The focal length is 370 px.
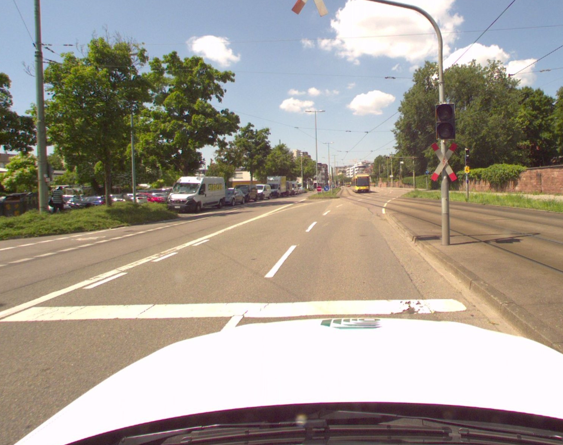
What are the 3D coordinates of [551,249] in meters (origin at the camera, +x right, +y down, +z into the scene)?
(5.23, 0.54, 6.38)

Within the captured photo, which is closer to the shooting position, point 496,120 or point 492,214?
point 492,214

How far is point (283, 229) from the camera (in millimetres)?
13056

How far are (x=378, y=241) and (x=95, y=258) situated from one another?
21.6 ft

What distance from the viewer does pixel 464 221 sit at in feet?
38.6

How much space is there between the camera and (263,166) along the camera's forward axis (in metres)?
50.7

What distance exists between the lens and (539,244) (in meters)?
6.90

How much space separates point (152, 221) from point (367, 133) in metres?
16.7

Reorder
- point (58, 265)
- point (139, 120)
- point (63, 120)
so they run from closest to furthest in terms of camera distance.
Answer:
point (58, 265) < point (63, 120) < point (139, 120)

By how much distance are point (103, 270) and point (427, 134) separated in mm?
48793

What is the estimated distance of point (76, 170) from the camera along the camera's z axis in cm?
5657

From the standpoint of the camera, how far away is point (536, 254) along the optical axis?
19.7 feet

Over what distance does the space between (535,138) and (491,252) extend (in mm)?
72357

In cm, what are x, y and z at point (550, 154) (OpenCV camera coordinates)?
(5424, -1313, 6451)

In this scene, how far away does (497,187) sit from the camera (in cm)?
3154

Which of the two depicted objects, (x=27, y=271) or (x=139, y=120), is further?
(x=139, y=120)

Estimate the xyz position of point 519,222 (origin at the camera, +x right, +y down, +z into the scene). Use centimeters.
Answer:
(760, 5, 1058)

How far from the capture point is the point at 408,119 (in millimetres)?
48602

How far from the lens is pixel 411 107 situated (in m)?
45.5

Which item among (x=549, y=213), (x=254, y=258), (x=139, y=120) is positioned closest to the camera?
(x=254, y=258)

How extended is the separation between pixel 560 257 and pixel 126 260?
857 centimetres

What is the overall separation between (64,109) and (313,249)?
51.7 ft

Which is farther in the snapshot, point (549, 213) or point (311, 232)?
point (549, 213)
